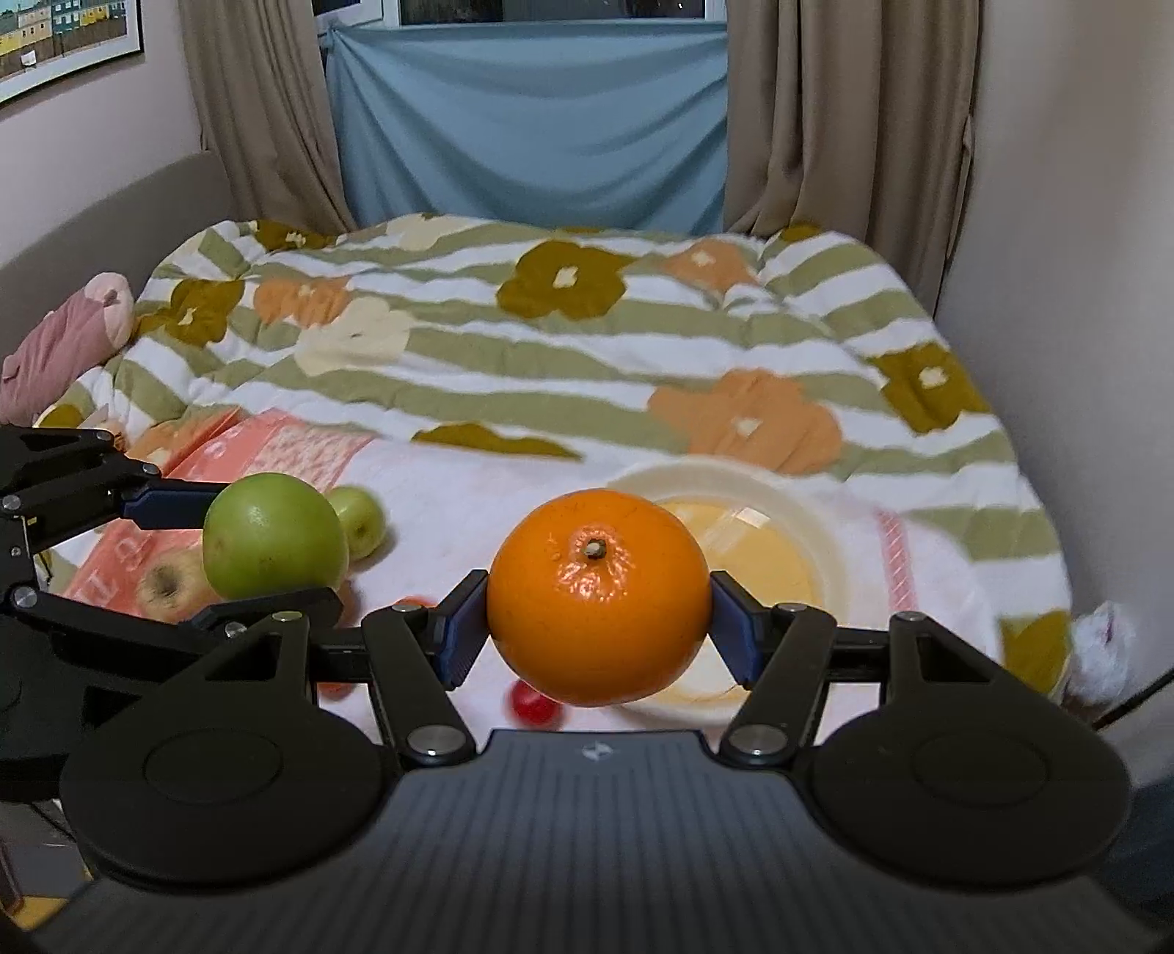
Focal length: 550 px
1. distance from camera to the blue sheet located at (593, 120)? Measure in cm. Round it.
132
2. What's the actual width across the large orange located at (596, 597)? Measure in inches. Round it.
2
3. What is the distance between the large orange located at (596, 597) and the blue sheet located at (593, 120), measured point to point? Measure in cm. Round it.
153
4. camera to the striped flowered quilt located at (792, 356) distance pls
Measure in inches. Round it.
33
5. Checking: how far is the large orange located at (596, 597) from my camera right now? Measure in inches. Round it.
5
